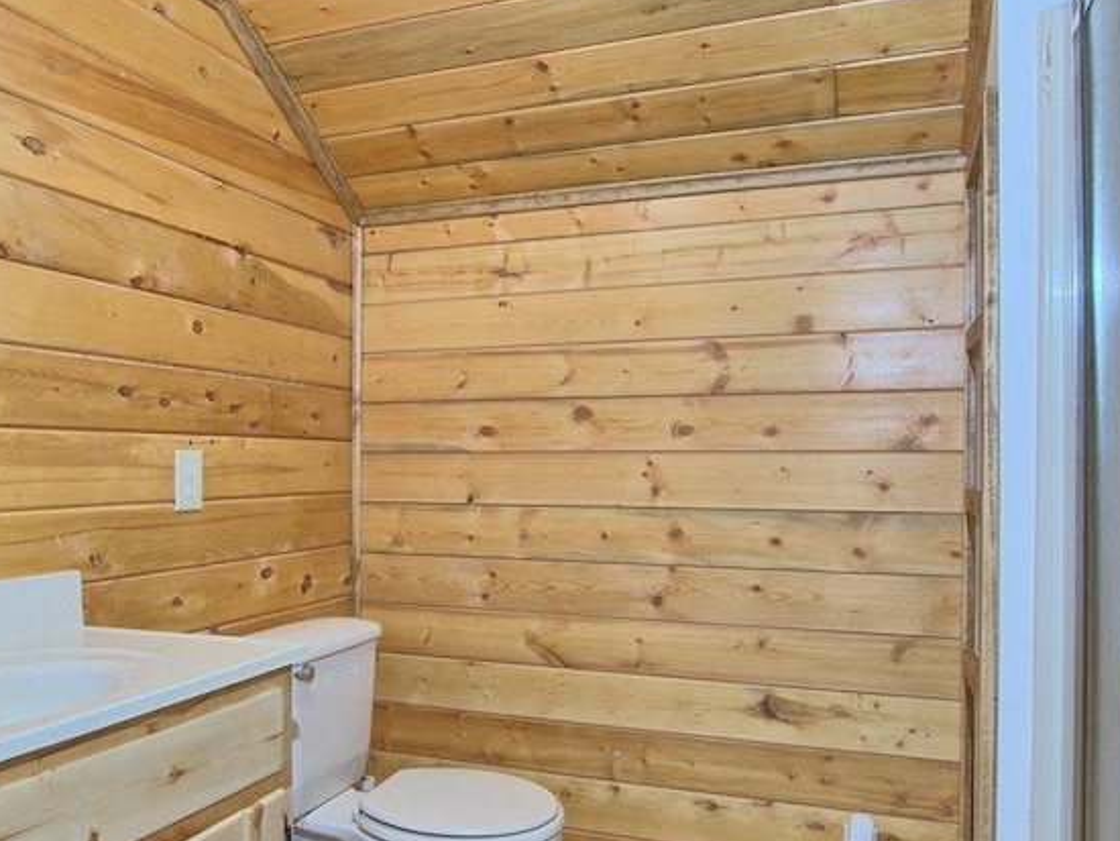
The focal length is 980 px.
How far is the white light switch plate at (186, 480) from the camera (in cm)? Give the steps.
Edges: (188, 447), (188, 513)
Physical size ≈ 13.9 cm
Size in the image = 513 - 447 = 66 px
Depth = focal length · physical size / size in the image = 980 · 13.9 / 66 = 206.4 cm
